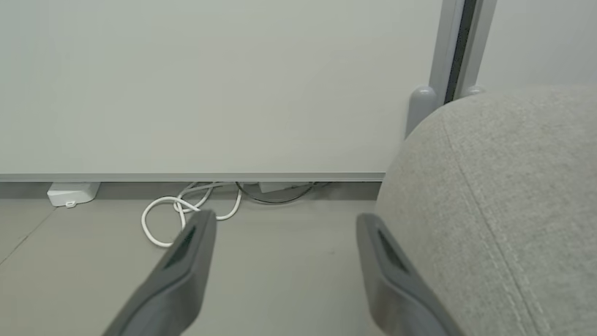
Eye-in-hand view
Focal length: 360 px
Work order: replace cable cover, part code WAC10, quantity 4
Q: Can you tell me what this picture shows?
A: A gripper's two fingers point toward a white panel with loose cables on the floor beneath it and a rounded grey upholstered piece to the right.
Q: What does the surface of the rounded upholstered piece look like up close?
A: It has a finely speckled fabric weave with a seam running along it.
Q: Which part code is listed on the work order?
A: WAC10
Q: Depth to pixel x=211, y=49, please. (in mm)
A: 574mm
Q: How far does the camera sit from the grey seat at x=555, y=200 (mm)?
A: 166mm
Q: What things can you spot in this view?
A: White panel, cables, grey upholstered furniture, gripper fingers, floor
